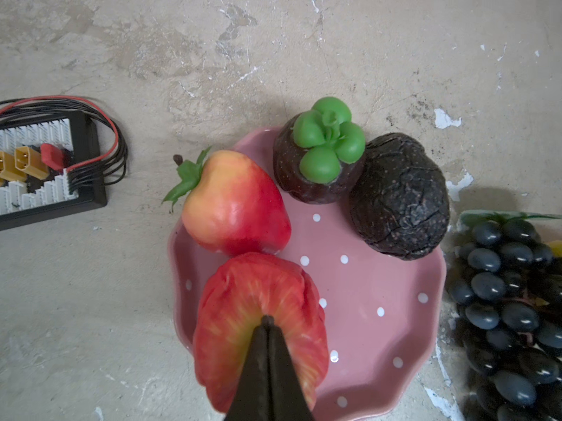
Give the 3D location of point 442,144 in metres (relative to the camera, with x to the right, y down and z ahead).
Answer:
(0.155, -0.060, 0.238)

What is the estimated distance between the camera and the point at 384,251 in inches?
6.40

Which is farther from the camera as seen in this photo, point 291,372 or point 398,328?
point 398,328

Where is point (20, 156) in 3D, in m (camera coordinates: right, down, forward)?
(-0.171, -0.033, 0.144)

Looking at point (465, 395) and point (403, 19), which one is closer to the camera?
point (465, 395)

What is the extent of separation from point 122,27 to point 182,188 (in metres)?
0.181

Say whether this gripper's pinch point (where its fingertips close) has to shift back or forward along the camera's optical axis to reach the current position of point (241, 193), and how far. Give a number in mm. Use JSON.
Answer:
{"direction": "forward", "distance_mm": 33}

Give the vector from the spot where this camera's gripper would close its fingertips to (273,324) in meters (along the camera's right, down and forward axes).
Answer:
(0.002, -0.005, 0.004)

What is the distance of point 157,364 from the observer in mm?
156

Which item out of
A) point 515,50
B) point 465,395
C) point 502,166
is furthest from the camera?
point 515,50

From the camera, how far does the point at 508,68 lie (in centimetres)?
27.6

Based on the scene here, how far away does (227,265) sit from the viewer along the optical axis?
0.355ft

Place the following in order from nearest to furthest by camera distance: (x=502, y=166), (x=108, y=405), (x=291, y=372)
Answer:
(x=291, y=372)
(x=108, y=405)
(x=502, y=166)

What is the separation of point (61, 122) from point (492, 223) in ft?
1.094

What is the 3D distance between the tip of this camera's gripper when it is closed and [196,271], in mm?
83

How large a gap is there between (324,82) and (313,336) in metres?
0.209

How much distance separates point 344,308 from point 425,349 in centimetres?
5.7

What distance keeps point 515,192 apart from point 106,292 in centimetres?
36.4

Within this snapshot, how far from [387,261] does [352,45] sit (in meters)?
0.202

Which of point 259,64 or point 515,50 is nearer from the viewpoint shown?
point 259,64

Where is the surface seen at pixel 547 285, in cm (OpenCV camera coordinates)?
(17.4, 4.6, 16.7)

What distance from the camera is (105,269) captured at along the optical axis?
16.1cm

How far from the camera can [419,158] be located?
0.149 metres

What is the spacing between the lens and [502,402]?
0.169 m

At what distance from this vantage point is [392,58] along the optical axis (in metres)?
0.249

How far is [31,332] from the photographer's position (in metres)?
0.145

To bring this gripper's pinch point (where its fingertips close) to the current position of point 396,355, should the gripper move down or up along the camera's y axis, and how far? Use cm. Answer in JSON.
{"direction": "down", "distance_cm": 4.6}
